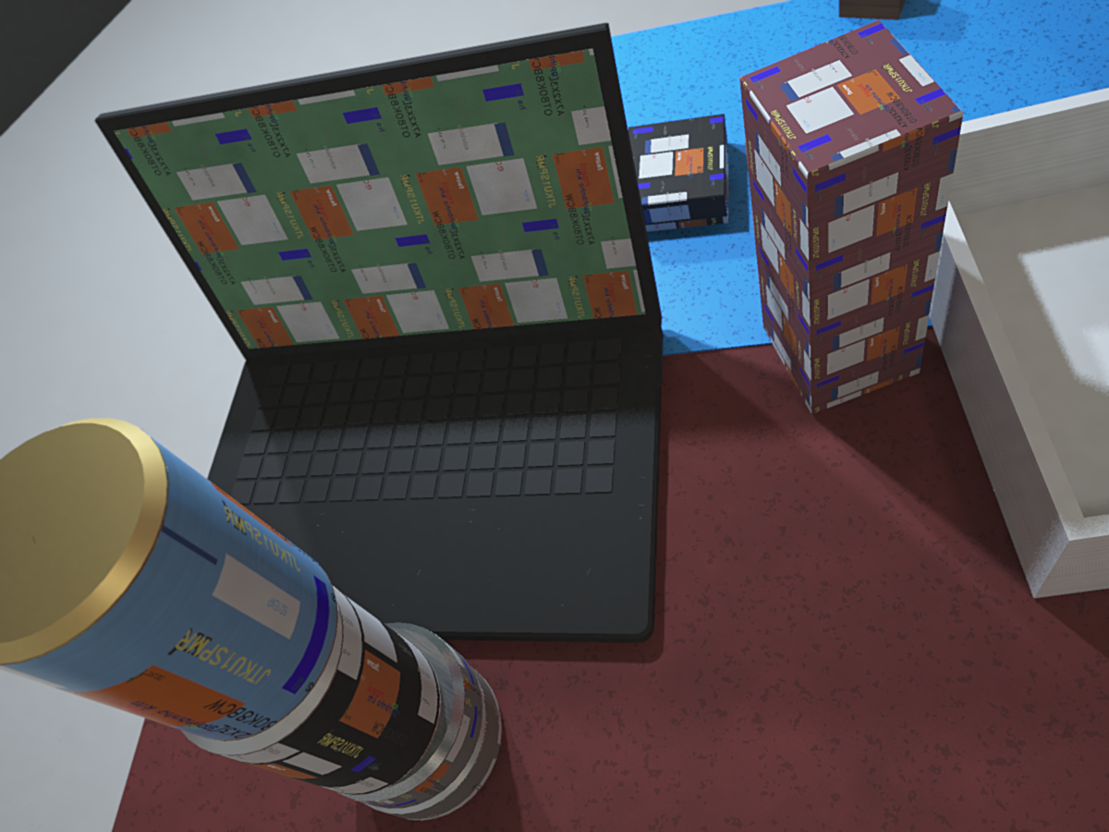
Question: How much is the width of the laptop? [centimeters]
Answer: ~32 cm

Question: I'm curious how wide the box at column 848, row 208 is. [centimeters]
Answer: ~10 cm

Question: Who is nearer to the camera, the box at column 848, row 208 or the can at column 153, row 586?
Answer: the can

